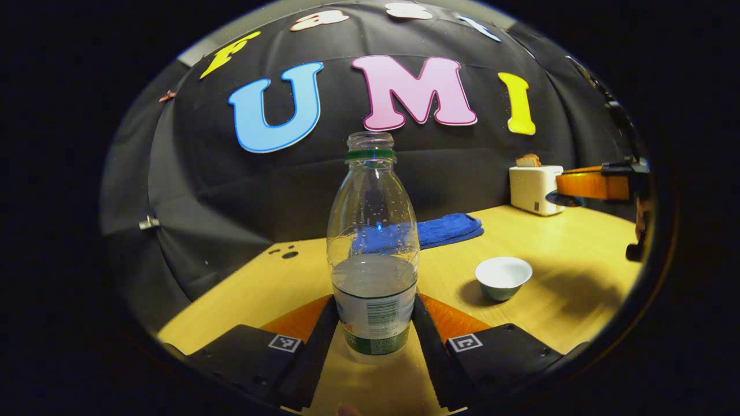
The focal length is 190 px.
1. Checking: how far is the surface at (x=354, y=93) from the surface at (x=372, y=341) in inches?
21.3 inches
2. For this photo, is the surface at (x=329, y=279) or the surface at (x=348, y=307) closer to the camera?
the surface at (x=348, y=307)
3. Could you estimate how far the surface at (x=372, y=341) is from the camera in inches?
4.0 inches
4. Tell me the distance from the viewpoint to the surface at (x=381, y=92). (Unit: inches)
15.5 inches
